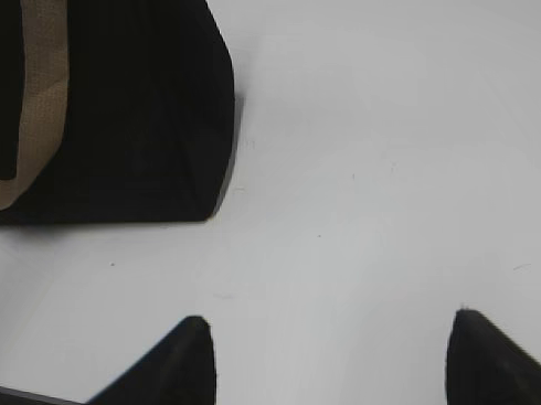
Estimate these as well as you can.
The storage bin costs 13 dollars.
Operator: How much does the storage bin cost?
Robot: The storage bin costs 13 dollars.
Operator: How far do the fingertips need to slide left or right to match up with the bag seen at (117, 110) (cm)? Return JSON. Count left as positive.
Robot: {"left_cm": 13.3}
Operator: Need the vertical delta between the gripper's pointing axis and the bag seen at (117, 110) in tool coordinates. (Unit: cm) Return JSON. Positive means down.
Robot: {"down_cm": -0.7}
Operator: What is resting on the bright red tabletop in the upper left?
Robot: The surface is actually white or pale grey, and a black object with a tan strip rests on it.
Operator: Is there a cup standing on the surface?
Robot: No, there is no cup in view.
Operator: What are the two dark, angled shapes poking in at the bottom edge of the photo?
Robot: They look like the tips of the gripper's fingers.
